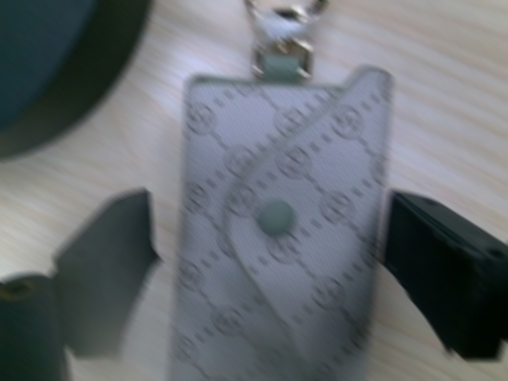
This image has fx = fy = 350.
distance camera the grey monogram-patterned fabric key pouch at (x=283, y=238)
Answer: roughly 0.098 m
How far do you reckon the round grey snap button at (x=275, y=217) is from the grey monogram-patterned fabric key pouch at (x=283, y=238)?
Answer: roughly 0.007 m
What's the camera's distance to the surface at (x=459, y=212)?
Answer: roughly 0.123 m
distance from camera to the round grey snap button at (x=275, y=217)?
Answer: roughly 0.096 m
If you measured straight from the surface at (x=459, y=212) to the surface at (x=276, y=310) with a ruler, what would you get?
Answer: roughly 0.075 m
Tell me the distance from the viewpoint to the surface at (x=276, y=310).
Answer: roughly 0.097 m
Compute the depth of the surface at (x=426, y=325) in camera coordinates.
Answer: roughly 0.126 m
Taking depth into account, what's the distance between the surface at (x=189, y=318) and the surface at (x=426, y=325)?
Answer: roughly 0.084 m
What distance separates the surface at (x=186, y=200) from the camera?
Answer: roughly 0.108 m
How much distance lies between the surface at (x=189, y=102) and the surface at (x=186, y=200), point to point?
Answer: roughly 0.031 m
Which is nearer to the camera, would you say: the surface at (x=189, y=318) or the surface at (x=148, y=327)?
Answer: the surface at (x=189, y=318)
